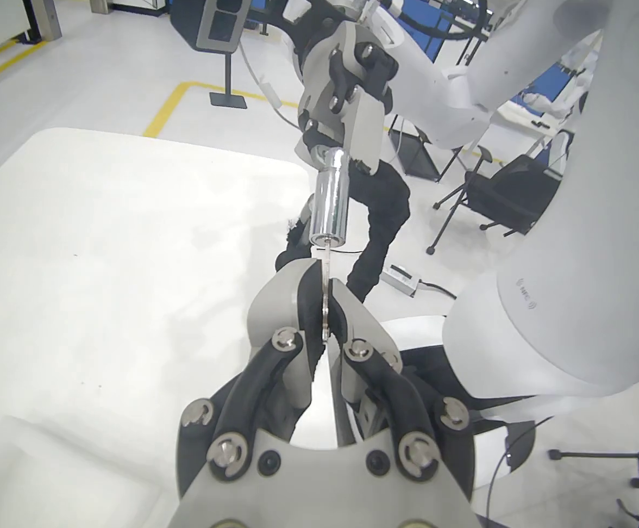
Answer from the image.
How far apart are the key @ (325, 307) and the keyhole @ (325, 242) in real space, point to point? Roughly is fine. 33 mm.
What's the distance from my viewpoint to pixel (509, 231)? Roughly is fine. 2149 mm.
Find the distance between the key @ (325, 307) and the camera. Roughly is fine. 118 mm.
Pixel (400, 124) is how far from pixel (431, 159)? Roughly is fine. 555 mm.
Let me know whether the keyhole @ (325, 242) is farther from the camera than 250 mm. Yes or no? No.
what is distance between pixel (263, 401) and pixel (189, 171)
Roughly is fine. 599 mm.
